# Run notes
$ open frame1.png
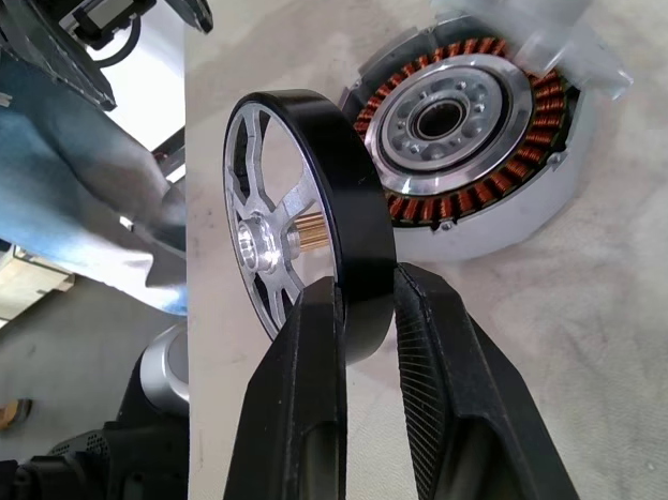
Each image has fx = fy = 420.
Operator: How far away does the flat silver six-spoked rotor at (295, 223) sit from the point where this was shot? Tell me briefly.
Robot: 0.129m or so.
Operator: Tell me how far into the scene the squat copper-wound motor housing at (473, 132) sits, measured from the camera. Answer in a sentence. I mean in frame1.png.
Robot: The squat copper-wound motor housing at (473, 132) sits about 0.137m away.
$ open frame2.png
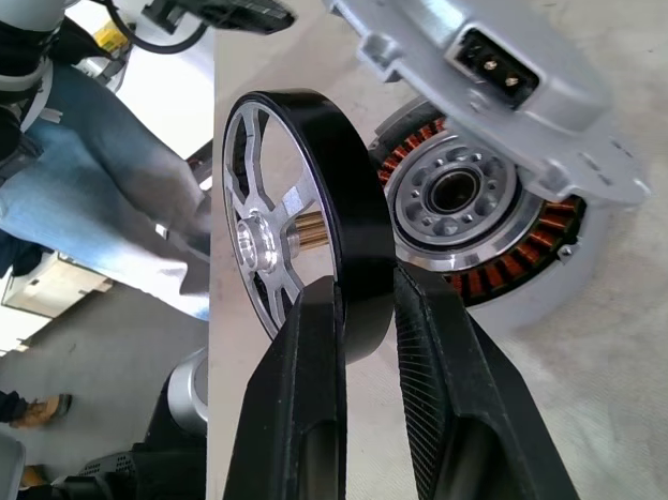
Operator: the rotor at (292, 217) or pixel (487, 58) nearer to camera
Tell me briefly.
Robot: pixel (487, 58)
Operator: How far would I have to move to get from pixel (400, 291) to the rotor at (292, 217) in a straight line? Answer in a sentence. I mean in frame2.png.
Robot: I'd say 0.047m.
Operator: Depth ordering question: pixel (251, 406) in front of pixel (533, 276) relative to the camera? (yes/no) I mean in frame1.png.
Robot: yes
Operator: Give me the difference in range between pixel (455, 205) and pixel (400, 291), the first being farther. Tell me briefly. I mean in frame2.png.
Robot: Looks like 0.064m.
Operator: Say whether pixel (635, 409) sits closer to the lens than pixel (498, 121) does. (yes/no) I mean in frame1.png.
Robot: yes
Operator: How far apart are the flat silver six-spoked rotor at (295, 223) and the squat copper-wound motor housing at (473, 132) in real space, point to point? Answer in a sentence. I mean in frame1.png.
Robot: It comes to 0.065m.
